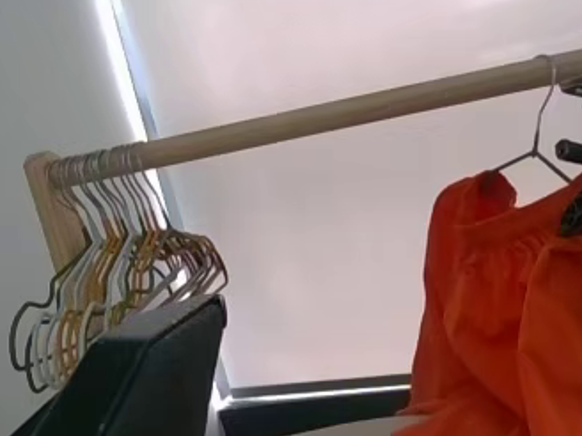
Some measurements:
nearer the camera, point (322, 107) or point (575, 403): Point (575, 403)
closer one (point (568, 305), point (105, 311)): Point (568, 305)
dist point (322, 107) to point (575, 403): 38.3cm
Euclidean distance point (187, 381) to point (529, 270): 54.0cm
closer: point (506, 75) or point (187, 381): Point (187, 381)
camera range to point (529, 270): 58.3cm
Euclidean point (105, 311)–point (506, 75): 42.1cm
